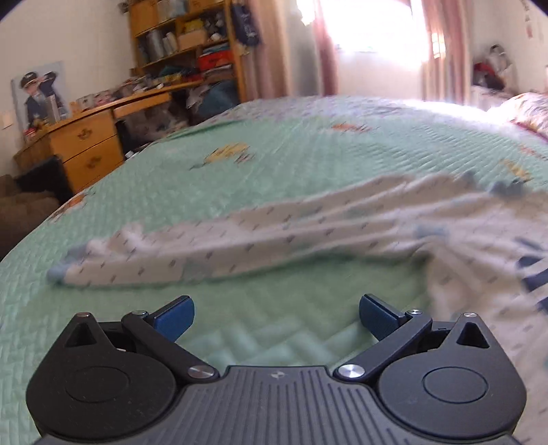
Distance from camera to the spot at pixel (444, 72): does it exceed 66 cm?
Yes

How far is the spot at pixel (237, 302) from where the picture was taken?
Roughly 16.7 cm.

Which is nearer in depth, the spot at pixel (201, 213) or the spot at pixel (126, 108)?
The spot at pixel (201, 213) sits closer.

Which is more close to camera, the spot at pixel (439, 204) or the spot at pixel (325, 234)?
That's the spot at pixel (325, 234).

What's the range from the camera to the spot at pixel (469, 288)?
I'd say 13.3 cm.

